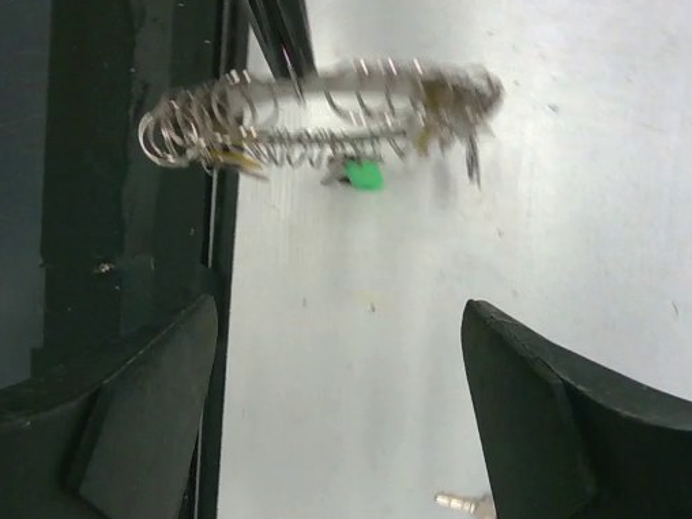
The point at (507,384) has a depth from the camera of 110 mm.
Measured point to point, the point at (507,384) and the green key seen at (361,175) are 287 mm apart.
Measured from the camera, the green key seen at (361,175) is 383 mm away.
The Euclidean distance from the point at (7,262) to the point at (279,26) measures 379 mm.
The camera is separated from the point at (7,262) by 426 mm.
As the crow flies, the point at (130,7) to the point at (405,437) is 383 mm.
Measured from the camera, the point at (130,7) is 399 mm away.
